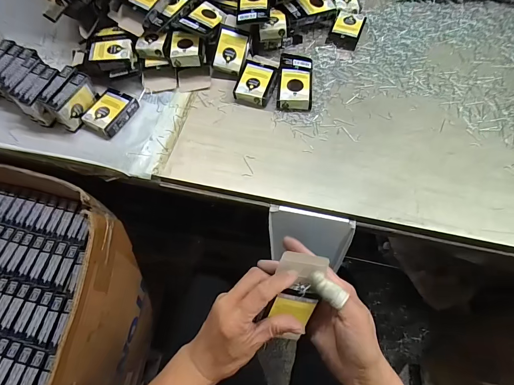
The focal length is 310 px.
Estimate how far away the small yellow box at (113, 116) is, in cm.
49.1
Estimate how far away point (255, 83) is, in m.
0.501
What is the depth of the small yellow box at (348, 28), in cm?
56.0
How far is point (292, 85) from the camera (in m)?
0.493
